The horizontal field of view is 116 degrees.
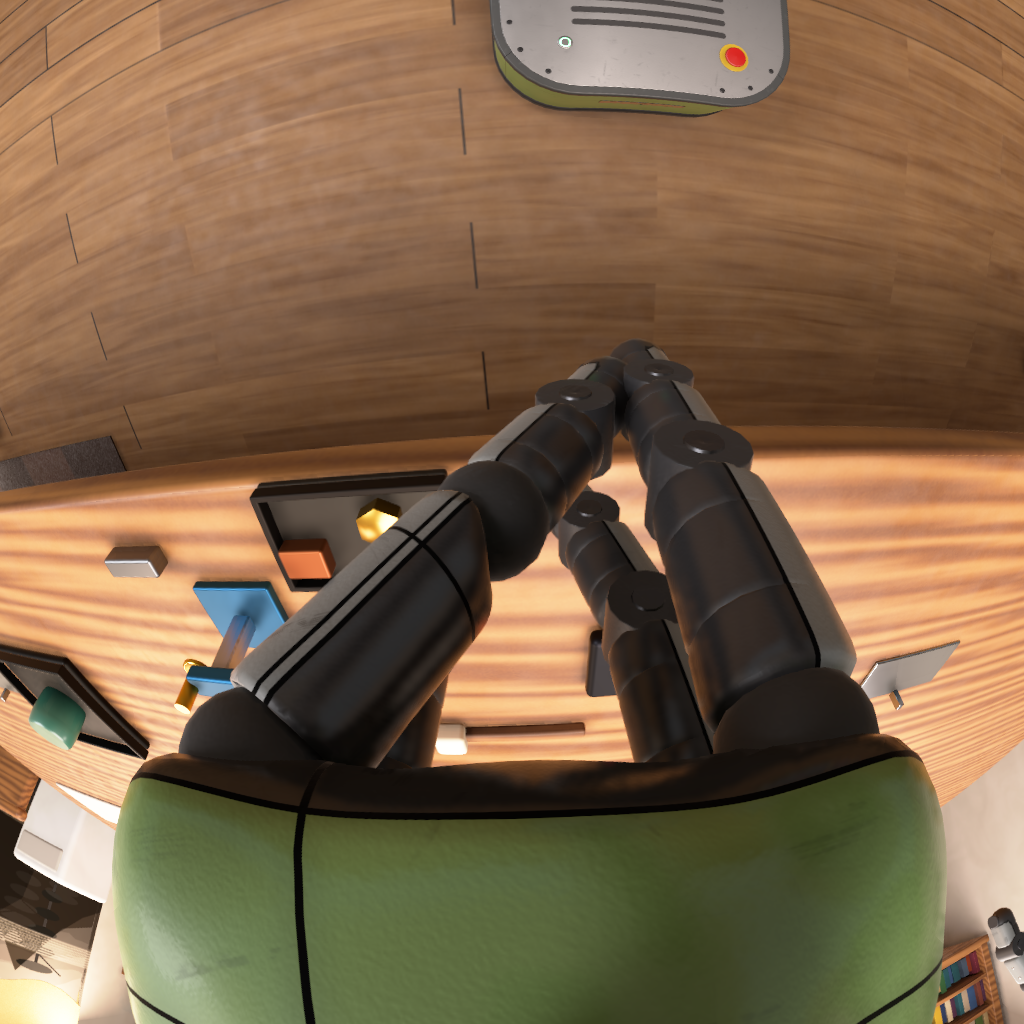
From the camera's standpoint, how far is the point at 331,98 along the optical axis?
2.292ft

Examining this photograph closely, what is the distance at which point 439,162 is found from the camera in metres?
0.798

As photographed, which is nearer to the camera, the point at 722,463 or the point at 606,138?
the point at 722,463

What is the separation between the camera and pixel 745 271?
0.917m

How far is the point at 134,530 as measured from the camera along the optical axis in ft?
1.267

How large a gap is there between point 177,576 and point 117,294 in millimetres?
992

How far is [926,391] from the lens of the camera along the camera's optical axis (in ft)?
3.462

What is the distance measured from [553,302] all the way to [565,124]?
0.373 m

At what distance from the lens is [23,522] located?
14.98 inches

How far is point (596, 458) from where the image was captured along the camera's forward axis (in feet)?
0.303

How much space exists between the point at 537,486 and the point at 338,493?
11.29 inches

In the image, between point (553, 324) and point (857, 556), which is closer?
point (857, 556)

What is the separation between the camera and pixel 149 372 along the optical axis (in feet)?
3.372

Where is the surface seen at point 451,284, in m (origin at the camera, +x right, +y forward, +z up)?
(-0.123, 0.952, 0.462)

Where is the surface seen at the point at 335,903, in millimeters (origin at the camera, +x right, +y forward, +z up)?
(-12, 25, -26)

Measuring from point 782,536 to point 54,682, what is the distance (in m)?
0.986

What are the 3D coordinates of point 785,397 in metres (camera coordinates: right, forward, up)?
(0.671, 1.095, 0.281)

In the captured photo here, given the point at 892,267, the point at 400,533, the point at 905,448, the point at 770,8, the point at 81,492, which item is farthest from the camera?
the point at 892,267

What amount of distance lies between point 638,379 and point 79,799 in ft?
7.241

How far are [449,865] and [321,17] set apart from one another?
1173 millimetres

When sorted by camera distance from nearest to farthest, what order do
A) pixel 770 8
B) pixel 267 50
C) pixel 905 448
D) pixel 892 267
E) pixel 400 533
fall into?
pixel 400 533
pixel 905 448
pixel 770 8
pixel 267 50
pixel 892 267

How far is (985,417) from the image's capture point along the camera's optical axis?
3.563 ft

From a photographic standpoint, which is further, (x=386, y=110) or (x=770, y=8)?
(x=386, y=110)
